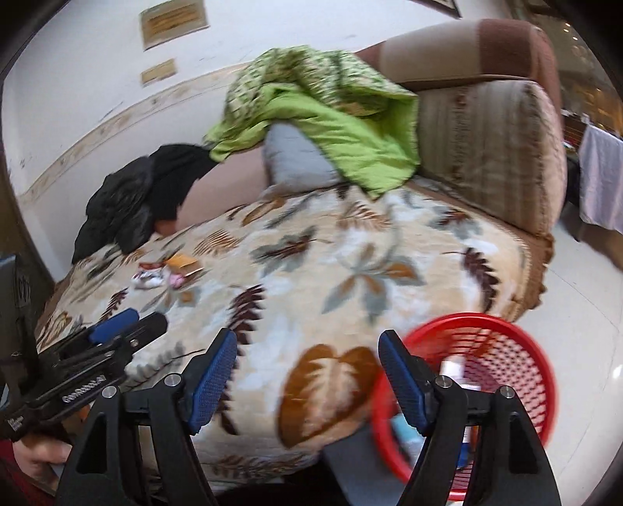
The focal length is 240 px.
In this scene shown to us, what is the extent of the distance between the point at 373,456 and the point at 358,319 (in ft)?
0.724

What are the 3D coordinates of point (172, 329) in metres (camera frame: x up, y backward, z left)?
(-0.096, -0.331, 0.217)

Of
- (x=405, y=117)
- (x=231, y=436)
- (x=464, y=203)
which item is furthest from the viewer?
(x=405, y=117)

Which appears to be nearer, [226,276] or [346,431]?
[346,431]

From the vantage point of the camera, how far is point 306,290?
34.4 centimetres

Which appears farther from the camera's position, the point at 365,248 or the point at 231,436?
the point at 365,248

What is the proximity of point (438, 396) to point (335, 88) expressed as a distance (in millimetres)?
896

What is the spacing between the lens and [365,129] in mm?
654

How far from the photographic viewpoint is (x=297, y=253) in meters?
0.440

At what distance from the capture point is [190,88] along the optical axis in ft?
2.454

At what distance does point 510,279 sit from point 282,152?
69.2 cm

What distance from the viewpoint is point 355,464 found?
0.860 ft

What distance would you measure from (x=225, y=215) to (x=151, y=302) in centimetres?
40.3

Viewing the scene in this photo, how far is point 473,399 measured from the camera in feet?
0.205

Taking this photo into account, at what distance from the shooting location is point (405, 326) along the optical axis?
0.264 m

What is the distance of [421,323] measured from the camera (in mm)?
263

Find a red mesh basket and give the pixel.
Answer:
(502, 334)

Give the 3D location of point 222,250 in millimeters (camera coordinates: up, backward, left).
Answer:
(43, -525, 196)
